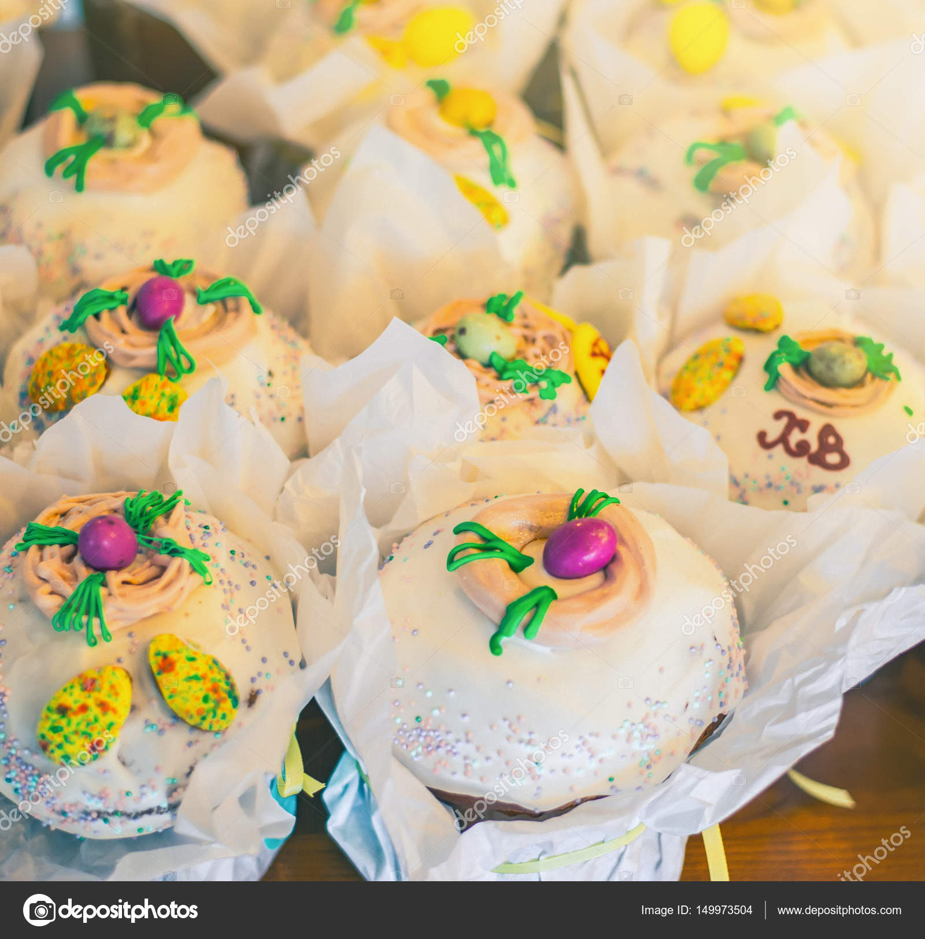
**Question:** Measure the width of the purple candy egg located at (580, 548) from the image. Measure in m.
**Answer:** 0.019

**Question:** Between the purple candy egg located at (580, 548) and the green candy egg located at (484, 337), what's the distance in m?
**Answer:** 0.128

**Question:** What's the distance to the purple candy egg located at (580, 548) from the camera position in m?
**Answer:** 0.483

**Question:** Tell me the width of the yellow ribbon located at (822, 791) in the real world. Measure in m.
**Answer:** 0.006

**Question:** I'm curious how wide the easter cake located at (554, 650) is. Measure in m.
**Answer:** 0.116

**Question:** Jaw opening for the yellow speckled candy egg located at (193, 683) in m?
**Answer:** 0.022

